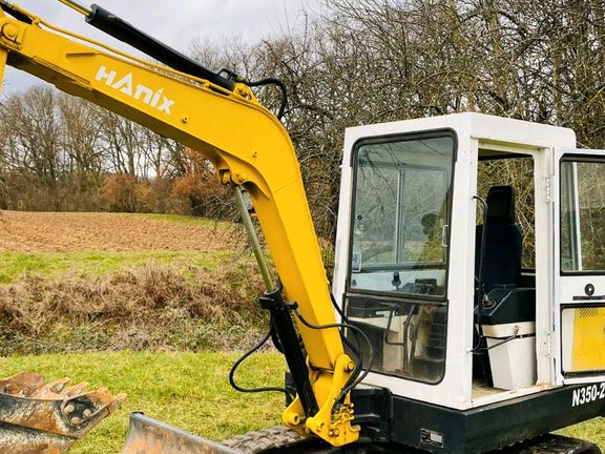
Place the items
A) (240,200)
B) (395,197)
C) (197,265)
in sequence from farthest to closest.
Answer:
(197,265), (395,197), (240,200)

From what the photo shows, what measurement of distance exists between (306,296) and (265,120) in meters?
0.92

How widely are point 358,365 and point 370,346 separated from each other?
0.22 metres

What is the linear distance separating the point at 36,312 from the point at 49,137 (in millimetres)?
16447

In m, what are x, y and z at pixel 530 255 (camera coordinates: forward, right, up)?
(8.47, 2.53, -0.32)

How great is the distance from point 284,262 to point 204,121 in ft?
2.76

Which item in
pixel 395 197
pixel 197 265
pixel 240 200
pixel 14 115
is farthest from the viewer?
pixel 14 115

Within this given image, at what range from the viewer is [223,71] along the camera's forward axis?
363cm

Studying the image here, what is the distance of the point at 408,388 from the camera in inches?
161

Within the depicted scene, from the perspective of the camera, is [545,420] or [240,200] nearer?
[240,200]

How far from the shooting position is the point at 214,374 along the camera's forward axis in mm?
8109

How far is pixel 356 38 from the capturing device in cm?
1217

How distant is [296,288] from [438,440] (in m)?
1.08

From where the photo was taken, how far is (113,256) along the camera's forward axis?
15.2m

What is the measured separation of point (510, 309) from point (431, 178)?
3.16 feet

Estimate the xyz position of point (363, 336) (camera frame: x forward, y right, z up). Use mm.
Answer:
(4060, 330, -593)

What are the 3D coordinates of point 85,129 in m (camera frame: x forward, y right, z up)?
(25.79, -7.59, 3.40)

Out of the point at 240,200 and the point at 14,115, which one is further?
the point at 14,115

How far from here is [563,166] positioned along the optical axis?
4470 millimetres

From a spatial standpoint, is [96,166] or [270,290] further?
[96,166]

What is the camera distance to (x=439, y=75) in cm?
1074

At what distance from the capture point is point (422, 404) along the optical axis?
3.99 m

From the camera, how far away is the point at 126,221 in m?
22.0
